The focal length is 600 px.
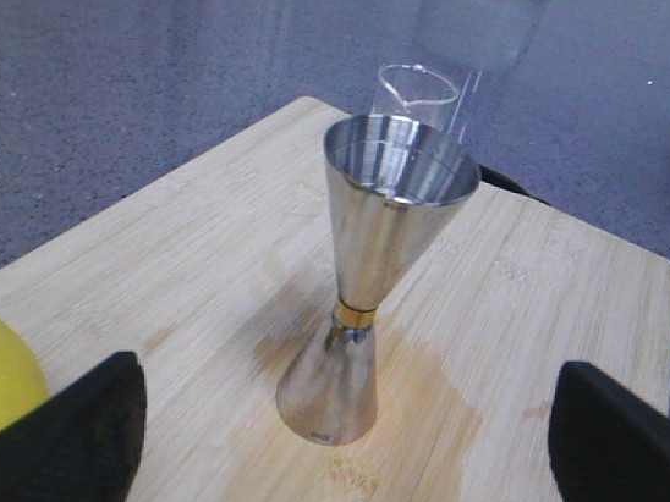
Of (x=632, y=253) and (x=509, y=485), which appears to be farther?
(x=632, y=253)

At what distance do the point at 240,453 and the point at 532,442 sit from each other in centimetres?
11.8

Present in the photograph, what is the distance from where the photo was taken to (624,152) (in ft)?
1.719

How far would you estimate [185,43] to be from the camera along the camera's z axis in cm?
50.5

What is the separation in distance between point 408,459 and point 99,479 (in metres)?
0.163

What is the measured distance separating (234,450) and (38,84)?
308 millimetres

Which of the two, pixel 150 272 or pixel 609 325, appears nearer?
pixel 150 272

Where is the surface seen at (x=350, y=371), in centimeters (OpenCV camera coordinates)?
(0.6, 4.3, 21.9)

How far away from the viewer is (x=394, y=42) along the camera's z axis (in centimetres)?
61.2

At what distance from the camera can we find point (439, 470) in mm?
231

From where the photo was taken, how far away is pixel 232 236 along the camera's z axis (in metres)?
0.309

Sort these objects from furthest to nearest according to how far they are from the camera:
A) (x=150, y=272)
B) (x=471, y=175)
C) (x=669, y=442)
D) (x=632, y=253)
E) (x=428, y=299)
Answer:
(x=632, y=253) → (x=428, y=299) → (x=150, y=272) → (x=471, y=175) → (x=669, y=442)

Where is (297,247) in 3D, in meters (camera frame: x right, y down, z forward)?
(-0.019, -0.002, 0.313)

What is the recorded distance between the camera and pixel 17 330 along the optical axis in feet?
0.794

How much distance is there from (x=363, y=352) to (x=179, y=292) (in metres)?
0.100

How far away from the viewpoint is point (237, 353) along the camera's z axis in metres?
0.254

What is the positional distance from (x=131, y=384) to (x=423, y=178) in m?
0.114

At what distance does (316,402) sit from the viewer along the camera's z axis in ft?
0.738

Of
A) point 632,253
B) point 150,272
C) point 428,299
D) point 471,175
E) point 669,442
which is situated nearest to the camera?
point 669,442

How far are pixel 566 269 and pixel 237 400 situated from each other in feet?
0.682

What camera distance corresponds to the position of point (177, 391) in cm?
23.5

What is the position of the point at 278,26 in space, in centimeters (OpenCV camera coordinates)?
(-5.5, -21.7, 57.7)

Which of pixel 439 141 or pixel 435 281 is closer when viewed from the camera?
pixel 439 141
